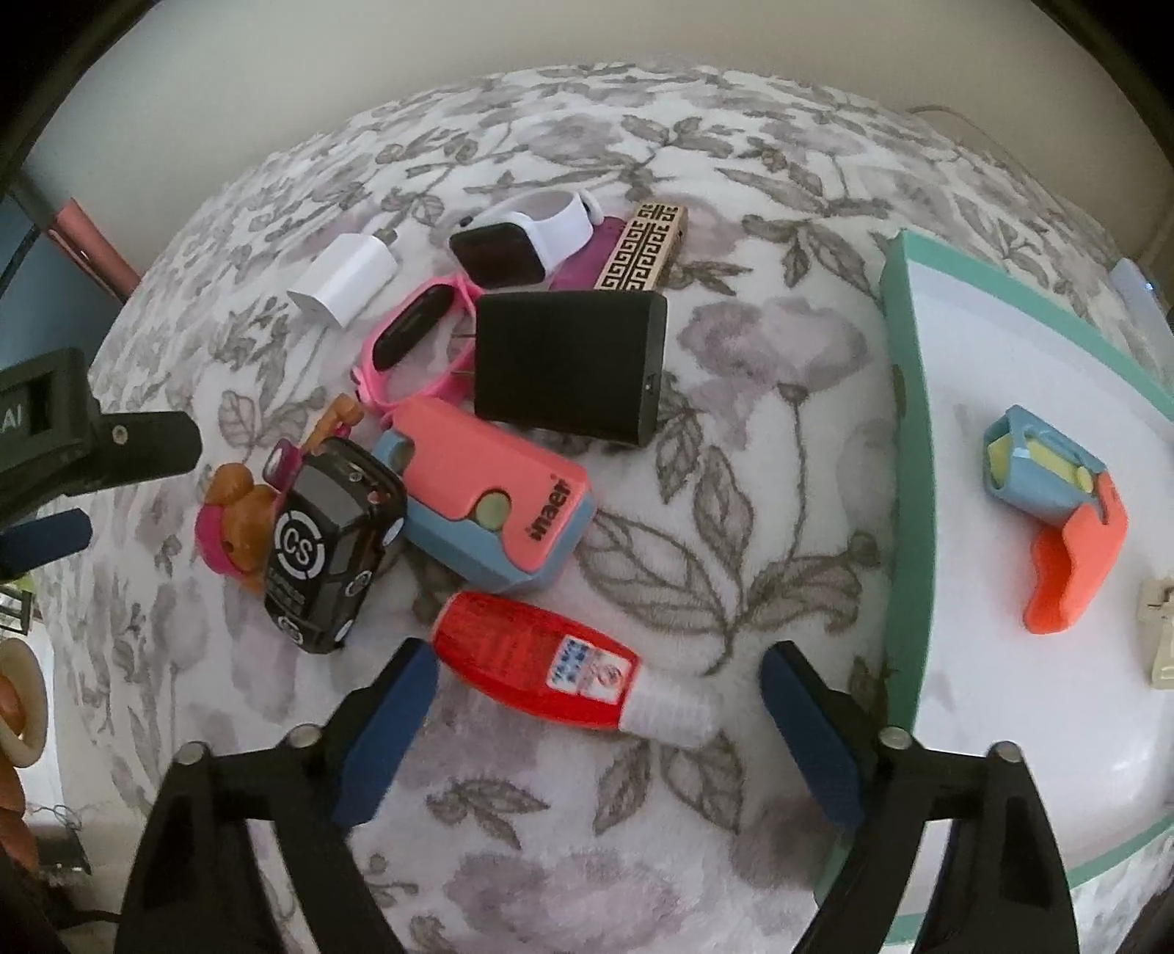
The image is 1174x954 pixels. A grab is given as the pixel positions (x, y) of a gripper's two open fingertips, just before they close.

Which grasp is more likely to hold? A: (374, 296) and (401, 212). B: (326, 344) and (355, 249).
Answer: B

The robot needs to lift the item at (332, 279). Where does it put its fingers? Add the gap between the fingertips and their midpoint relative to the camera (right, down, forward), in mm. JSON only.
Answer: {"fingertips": [[300, 357], [409, 230]], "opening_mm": 88, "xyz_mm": [-119, -113, 181]}

